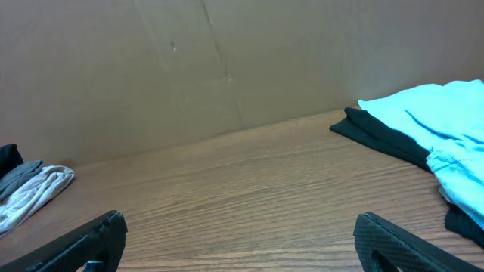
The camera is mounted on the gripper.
the black fabric @ [461, 224] forward distance from tips along the gripper's pointing direction:
4.8 inches
side shift to align with the black fabric @ [461, 224]:
9.1 inches right
